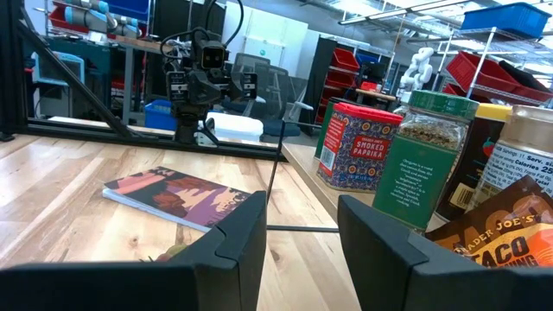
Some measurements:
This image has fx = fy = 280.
the green-lidded jar at (427, 143) lateral offset: right by 9.3cm
hand move to the taco seasoning packet at (499, 234): right by 13.3cm; down by 5.4cm; forward by 5.4cm
